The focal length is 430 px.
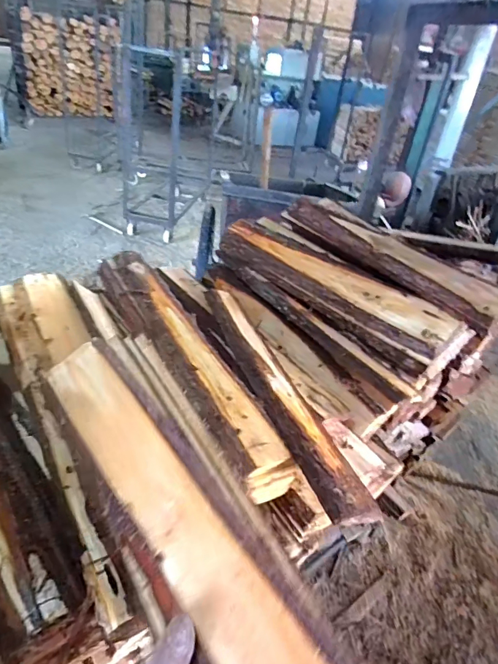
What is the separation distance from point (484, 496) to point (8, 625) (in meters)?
1.958

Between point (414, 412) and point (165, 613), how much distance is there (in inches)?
20.44

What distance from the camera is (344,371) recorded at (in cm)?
66.6

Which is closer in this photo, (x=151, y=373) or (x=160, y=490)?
(x=160, y=490)

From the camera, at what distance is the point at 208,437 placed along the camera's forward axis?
456 millimetres

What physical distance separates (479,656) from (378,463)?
4.108 feet

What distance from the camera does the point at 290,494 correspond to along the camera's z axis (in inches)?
20.15

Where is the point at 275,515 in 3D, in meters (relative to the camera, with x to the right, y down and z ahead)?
(0.032, 0.227, 0.533)

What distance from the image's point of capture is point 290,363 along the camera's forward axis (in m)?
0.682

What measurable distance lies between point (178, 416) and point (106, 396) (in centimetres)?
8.0

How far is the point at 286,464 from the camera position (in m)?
0.476

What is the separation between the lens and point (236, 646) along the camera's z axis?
31.4 centimetres

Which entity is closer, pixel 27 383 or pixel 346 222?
pixel 27 383

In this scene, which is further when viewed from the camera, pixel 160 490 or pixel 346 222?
pixel 346 222

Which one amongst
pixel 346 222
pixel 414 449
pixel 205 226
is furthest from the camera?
pixel 205 226

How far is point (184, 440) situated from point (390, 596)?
1407 mm

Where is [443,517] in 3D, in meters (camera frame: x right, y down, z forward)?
(0.792, 0.754, 1.755)

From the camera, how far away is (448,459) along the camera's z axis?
202.8cm

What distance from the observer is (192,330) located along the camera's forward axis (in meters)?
0.636

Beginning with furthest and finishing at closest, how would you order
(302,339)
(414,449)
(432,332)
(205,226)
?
(205,226) → (414,449) → (302,339) → (432,332)

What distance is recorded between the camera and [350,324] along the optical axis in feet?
2.326

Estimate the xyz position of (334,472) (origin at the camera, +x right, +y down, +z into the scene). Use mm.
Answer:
(90, 148, 451)

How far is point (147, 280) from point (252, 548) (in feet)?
1.597
